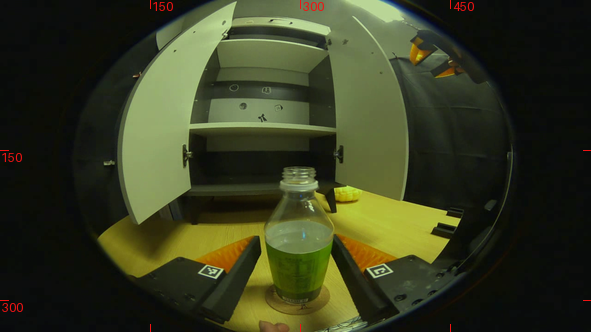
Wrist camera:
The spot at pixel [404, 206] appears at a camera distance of 517 millimeters.
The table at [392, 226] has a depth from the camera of 374 millimeters.
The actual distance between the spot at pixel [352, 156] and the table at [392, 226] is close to 303 millimeters.
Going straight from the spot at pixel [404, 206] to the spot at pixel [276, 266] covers 666 millimeters.
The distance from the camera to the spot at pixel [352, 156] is 403 millimeters.
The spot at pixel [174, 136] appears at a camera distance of 246 millimeters.
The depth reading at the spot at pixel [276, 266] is 110 millimeters.
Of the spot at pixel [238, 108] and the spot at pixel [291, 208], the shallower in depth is the spot at pixel [291, 208].
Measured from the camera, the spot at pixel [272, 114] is 673 millimeters away.
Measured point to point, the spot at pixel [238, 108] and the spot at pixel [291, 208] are 672 millimeters apart.
